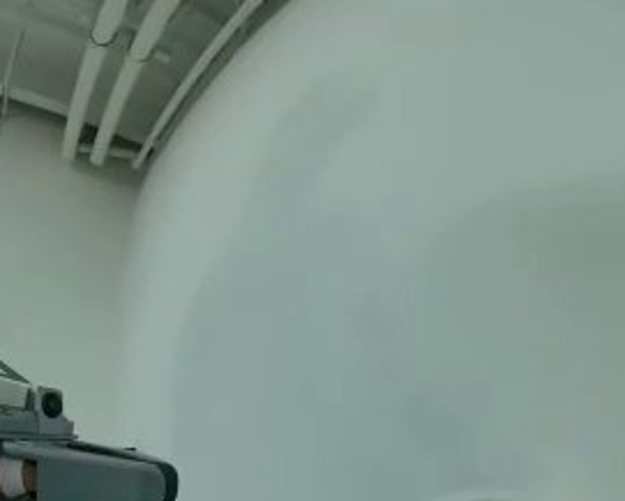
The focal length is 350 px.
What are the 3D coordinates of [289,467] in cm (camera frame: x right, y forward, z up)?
(-4.8, 41.1, -27.1)

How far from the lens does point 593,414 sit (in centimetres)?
16.2

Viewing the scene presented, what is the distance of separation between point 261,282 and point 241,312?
7.7 centimetres

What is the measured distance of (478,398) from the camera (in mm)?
239

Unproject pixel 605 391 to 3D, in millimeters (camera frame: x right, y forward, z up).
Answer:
(192, 162, -83)

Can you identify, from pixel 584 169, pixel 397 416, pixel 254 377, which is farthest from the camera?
pixel 254 377

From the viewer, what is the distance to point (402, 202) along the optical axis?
1.317ft

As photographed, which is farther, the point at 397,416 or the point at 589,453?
the point at 397,416

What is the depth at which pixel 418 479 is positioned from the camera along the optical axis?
9.97 inches

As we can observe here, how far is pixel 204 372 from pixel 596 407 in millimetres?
710

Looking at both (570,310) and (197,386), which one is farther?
(197,386)

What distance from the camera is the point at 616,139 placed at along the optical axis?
0.228m

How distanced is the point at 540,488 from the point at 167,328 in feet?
3.389

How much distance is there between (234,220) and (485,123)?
57.3 centimetres

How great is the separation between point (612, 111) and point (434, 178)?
0.616ft

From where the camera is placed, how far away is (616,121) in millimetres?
234

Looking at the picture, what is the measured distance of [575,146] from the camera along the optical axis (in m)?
0.257

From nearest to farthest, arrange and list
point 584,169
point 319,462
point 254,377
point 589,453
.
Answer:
1. point 589,453
2. point 584,169
3. point 319,462
4. point 254,377

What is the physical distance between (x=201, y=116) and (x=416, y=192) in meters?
1.390

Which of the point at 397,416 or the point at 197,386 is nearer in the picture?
the point at 397,416

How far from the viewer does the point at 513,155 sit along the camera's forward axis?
305 millimetres

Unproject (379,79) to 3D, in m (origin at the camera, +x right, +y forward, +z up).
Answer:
(0.086, 0.555, 0.267)

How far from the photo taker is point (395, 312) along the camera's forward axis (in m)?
0.348
